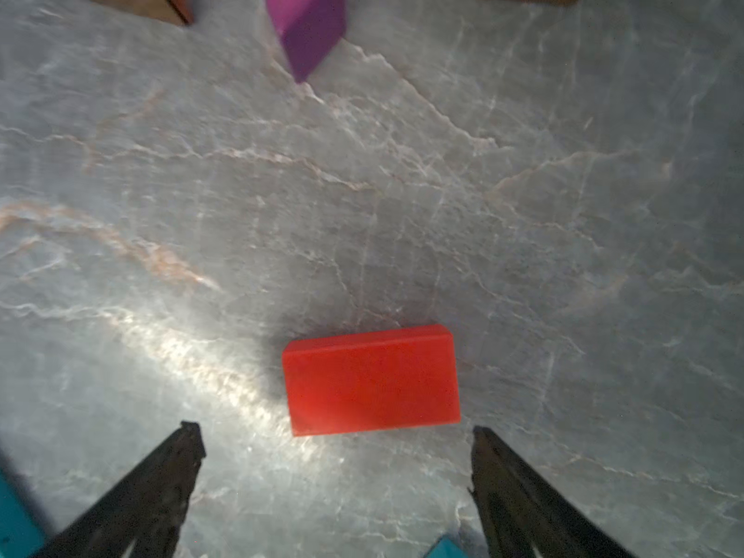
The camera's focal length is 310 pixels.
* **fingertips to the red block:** 2.6 cm.
